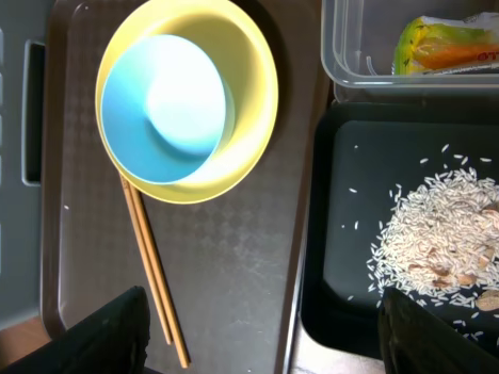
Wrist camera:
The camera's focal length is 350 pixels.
Quick check: fingertips to the round yellow plate at <210, 21>, along the approach axis, how far in mm? -> 264 millimeters
Which way should you move, and how far in each direction, so you point directly at the round yellow plate at <210, 21> in mm? -> left 45 millimeters, then up 80 millimeters
Going 270 millimeters along the direction the fingers point: short of the black tray at <399, 133> still? -> no
lateral delta fingertips to the black tray at <399, 133>
Measure in mm. -> right 107 millimeters
